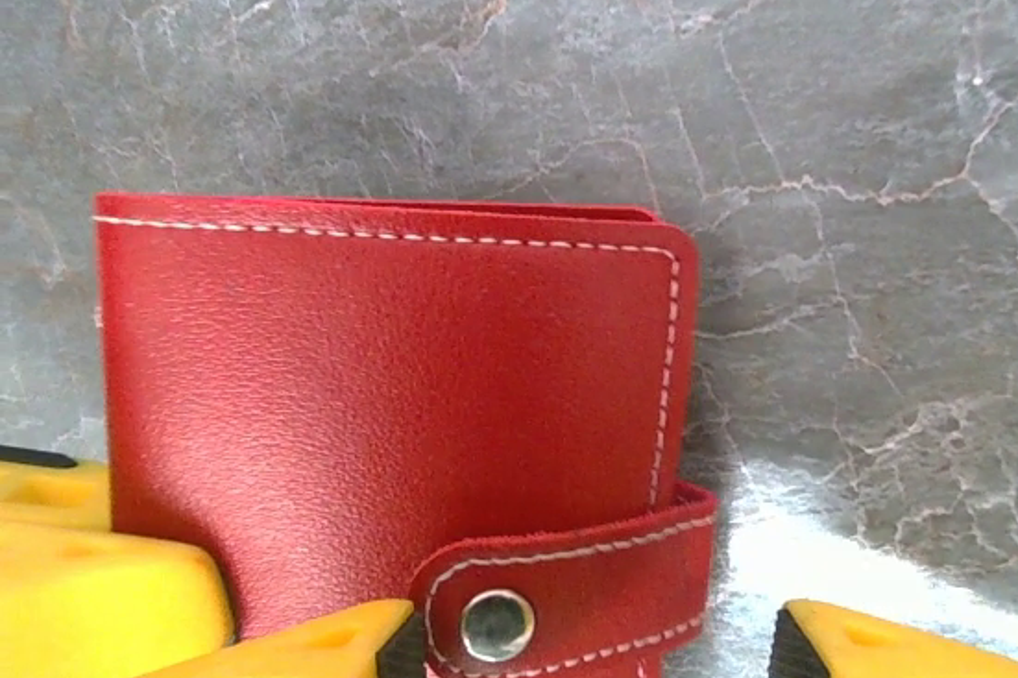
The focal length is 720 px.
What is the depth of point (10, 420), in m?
0.19
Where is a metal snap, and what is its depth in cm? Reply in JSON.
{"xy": [499, 616], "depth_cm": 9.1}
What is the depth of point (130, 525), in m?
0.10
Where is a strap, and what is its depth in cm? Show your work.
Location: (618, 588)
Opposite edges: (427, 631), (710, 557)
Apparent size = sqrt((710 - 427)**2 + (631 - 557)**2) = 293 px
Real size ~ 4.0 cm
Depth = focal length * real size / apparent size = 720 * 4.0 / 293 = 9.8 cm
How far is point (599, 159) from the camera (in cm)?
10.9
